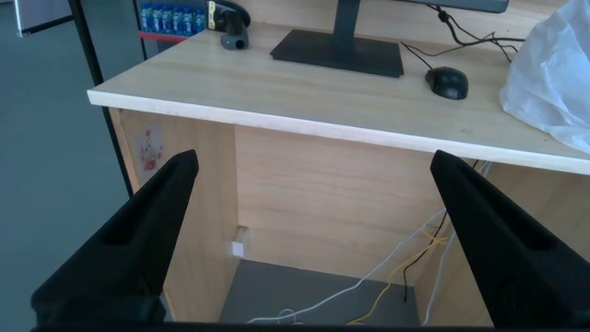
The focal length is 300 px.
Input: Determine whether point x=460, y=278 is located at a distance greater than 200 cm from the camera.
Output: no
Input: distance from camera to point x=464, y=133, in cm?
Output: 36.1 cm
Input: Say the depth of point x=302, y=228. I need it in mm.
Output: 1132 mm
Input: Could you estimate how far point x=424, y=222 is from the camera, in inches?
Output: 40.2 in
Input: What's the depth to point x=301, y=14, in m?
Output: 0.702 m
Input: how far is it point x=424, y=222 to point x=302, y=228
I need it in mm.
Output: 423 mm
